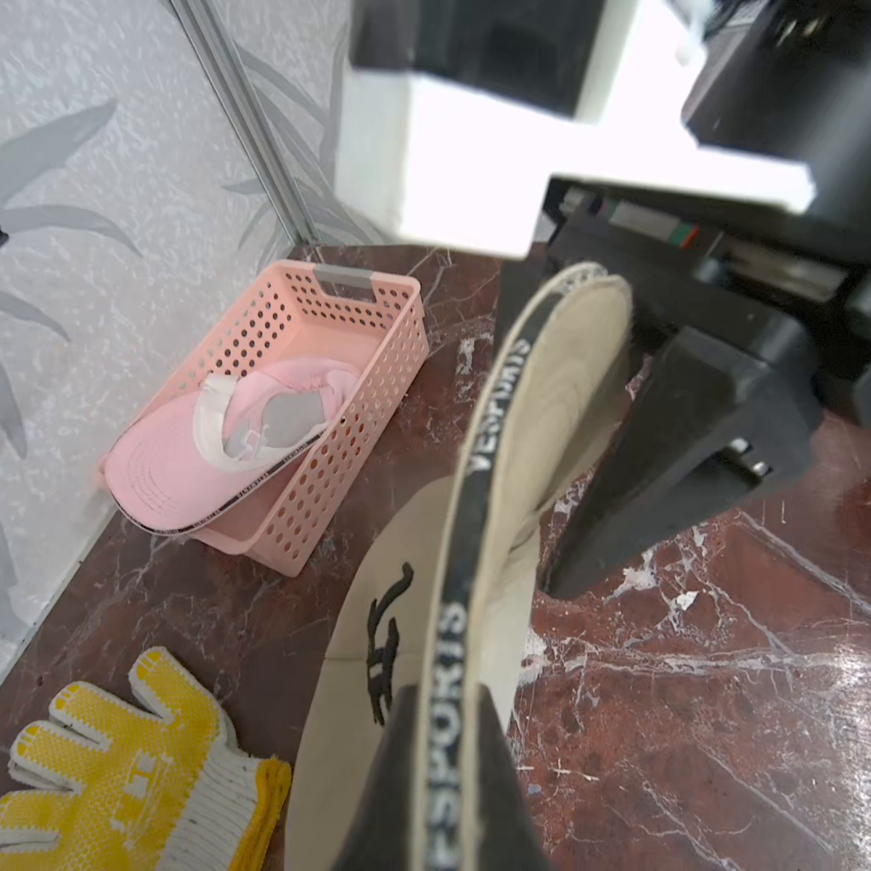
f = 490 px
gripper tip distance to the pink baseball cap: 16.7 in
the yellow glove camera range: 13.6 in
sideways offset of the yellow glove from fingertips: 8.1 in to the left
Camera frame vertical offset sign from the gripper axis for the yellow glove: Down
